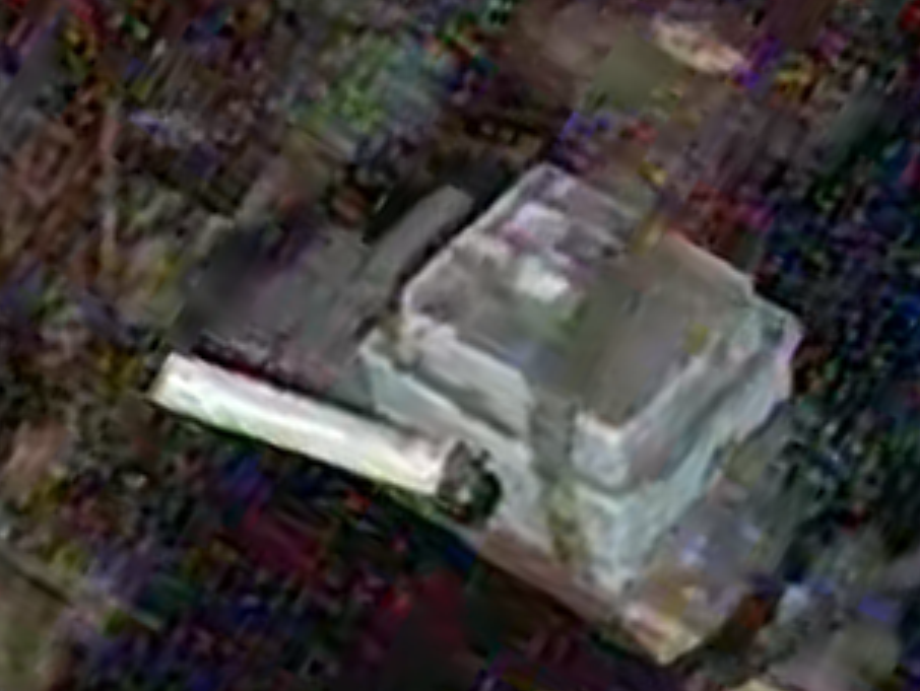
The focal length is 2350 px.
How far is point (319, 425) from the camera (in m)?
0.832
